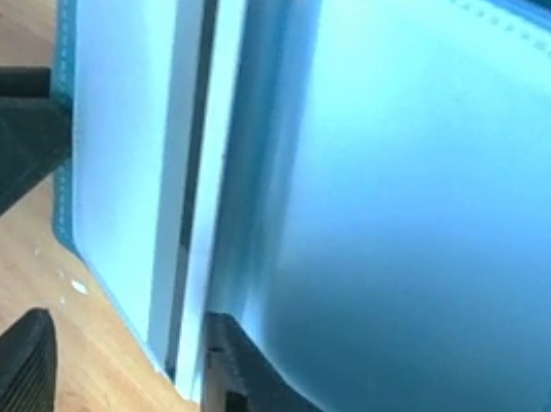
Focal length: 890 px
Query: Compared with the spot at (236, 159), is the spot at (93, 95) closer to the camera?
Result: no
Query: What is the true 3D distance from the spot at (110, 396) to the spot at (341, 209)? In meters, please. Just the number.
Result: 0.123
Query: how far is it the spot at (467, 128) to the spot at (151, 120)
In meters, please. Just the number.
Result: 0.069
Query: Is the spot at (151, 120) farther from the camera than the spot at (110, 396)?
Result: no
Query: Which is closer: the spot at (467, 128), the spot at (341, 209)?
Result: spot at (467, 128)
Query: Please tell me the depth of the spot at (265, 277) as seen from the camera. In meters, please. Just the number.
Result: 0.145
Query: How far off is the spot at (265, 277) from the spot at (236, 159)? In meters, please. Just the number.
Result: 0.020
